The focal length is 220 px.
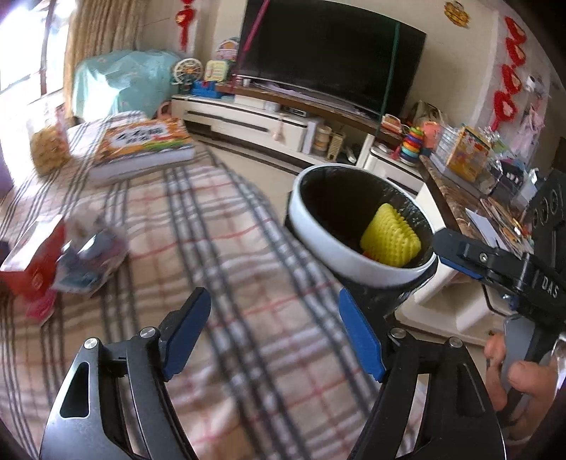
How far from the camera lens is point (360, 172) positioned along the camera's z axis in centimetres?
31.6

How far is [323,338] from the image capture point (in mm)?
144

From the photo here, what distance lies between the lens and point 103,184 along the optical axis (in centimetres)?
22.7

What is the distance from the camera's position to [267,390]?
0.116 meters

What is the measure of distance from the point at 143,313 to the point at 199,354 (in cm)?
5.3

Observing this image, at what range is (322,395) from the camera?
0.380 ft

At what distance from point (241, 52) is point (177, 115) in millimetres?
732

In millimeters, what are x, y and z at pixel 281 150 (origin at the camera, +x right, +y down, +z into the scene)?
(60, -537, 1350)

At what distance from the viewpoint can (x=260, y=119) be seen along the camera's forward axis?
4.175 feet

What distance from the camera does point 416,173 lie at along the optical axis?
104.4 cm

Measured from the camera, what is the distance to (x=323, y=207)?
1.083ft

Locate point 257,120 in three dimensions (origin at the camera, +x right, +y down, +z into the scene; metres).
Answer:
(-0.096, -0.728, 1.288)

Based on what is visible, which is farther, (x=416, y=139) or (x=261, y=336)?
(x=416, y=139)

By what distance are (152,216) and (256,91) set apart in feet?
4.433

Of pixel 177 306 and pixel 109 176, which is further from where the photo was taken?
pixel 109 176

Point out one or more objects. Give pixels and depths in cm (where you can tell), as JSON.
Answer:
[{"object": "checked cloth", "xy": [198, 226], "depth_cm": 19.6}, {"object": "book", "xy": [142, 149], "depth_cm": 26.0}, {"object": "bin", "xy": [318, 244], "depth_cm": 20.4}, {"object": "yellow foam net", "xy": [391, 239]}]

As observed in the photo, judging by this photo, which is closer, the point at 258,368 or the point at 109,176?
the point at 258,368

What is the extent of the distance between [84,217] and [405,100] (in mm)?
1500
